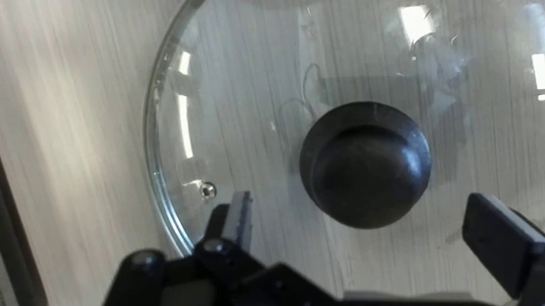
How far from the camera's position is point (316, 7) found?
201 millimetres

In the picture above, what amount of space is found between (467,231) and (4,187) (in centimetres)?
27.2

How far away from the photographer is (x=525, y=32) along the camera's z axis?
7.22 inches

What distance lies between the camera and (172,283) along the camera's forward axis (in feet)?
0.352

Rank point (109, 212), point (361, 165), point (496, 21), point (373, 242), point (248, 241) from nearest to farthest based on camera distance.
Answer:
1. point (248, 241)
2. point (361, 165)
3. point (496, 21)
4. point (373, 242)
5. point (109, 212)

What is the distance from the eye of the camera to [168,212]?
0.239m

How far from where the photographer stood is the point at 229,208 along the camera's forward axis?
0.478ft

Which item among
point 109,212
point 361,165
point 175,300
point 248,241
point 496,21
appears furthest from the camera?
point 109,212

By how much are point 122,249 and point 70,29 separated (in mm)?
138

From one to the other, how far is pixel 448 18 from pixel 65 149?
23.2 cm

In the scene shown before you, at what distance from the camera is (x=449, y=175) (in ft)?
0.672

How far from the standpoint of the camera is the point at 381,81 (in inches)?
7.94

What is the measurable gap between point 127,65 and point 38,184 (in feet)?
0.340

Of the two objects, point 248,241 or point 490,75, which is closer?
point 248,241

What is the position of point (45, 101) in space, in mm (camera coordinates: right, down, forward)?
(-139, -31, 245)

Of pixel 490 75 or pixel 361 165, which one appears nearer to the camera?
pixel 361 165

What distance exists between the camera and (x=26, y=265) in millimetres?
262

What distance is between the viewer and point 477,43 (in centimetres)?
18.9

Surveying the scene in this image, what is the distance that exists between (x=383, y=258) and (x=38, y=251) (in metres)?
0.228

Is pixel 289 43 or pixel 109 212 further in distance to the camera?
pixel 109 212

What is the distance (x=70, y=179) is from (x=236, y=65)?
132 millimetres

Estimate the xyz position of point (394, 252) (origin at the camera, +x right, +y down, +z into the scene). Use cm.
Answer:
(7.0, 5.7, 22.0)

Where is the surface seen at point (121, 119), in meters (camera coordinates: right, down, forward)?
(-0.090, -0.020, 0.237)
